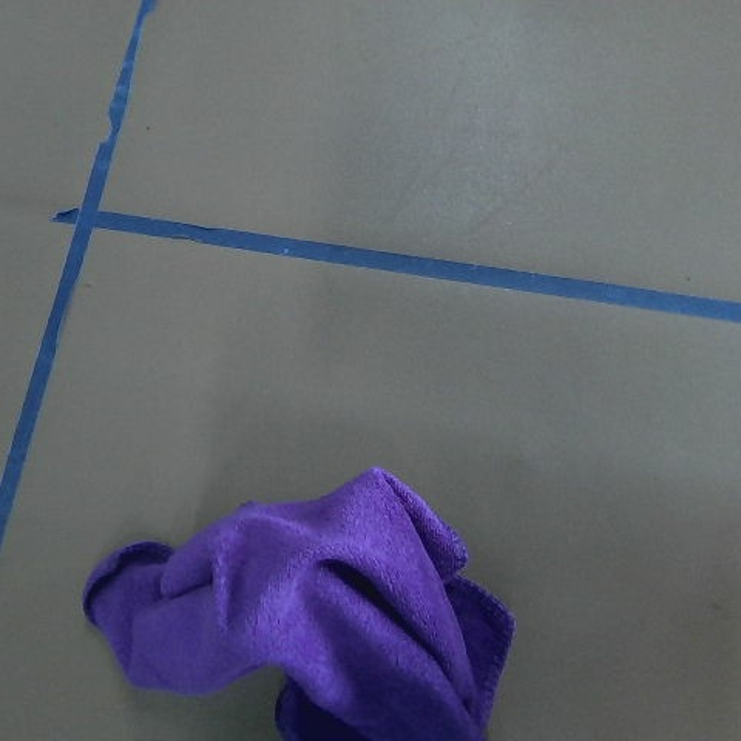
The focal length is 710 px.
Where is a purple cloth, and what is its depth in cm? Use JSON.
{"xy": [338, 590], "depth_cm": 24.3}
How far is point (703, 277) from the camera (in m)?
0.351
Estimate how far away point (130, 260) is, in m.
0.383
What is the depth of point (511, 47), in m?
0.390
